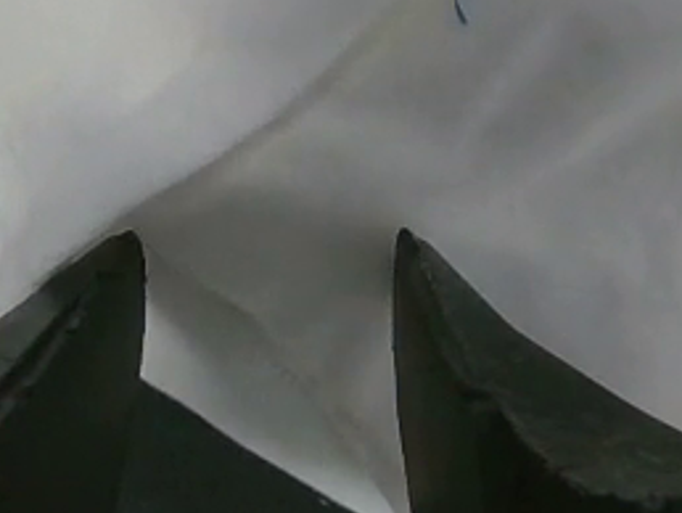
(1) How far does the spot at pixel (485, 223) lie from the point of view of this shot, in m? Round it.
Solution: Maybe 0.16 m.
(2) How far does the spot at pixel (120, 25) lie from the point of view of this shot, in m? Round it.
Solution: Maybe 0.14 m.
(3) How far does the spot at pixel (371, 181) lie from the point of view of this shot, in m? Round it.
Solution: Maybe 0.15 m.
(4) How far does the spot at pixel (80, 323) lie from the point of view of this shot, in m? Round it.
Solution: Maybe 0.11 m.
